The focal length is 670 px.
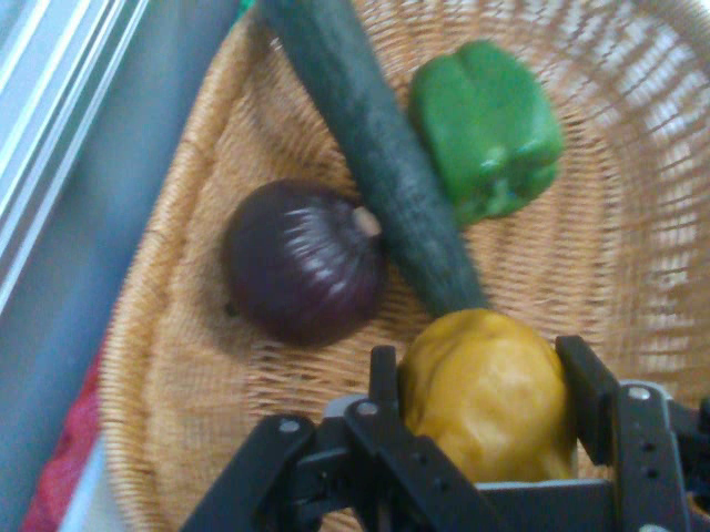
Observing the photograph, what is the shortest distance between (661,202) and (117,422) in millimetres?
275

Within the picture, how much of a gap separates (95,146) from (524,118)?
39.9 centimetres

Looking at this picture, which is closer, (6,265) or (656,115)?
(656,115)

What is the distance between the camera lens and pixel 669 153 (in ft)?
1.117

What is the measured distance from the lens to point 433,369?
165 millimetres

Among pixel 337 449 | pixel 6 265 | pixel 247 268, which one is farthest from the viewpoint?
pixel 6 265

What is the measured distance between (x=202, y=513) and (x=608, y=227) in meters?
0.297

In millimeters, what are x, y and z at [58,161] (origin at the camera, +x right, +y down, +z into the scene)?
(-219, -77, 498)

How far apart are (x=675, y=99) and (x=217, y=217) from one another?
0.781 ft

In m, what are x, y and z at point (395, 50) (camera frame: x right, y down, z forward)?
(0.023, -0.124, 0.388)

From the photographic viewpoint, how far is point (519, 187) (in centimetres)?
33.4

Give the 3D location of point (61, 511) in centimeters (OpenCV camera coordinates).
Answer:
(-24.1, 20.3, 55.6)

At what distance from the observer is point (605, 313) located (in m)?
0.336

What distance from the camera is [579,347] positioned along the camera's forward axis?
17.0 cm

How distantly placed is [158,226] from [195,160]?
0.130 feet

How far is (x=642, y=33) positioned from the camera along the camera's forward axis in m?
0.350

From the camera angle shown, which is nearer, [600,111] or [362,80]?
[362,80]

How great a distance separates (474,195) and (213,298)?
13.9 cm

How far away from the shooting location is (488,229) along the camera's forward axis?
1.179 ft

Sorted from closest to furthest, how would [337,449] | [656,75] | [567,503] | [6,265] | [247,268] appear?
[567,503] → [337,449] → [247,268] → [656,75] → [6,265]

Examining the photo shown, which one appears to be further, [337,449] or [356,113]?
[356,113]

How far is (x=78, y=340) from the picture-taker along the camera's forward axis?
0.619m

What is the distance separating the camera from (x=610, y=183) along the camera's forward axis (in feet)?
1.175
